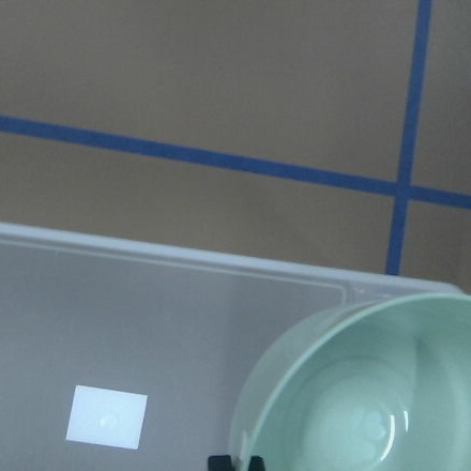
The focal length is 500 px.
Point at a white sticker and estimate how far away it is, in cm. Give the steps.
Position in the image: (105, 419)
Edge pixels: (69, 412), (142, 423)
Span in pixels = sqrt((142 - 69)^2 + (423 - 412)^2) = 74 px
True span ≈ 4.6 cm
Distance = focal length * true span / span in pixels = 500 * 4.6 / 74 = 31.1 cm
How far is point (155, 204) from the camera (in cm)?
32.0
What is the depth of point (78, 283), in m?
0.312
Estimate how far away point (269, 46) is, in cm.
33.0
